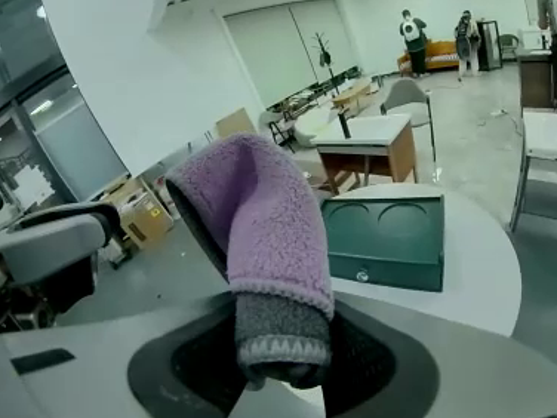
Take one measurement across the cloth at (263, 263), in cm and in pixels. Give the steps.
Real size ≈ 4.3 cm
Edge pixels: (224, 279), (326, 238)
Size in the image = sqrt((326 - 224)^2 + (279 - 238)^2) = 110 px
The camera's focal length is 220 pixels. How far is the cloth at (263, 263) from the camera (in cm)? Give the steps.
Distance = focal length * real size / size in the image = 220 * 4.3 / 110 = 8.6 cm
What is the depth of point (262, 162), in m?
0.106
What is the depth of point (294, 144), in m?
3.969
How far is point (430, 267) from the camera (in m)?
0.270
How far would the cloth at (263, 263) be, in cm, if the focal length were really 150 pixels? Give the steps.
Distance = focal length * real size / size in the image = 150 * 4.3 / 110 = 5.9 cm
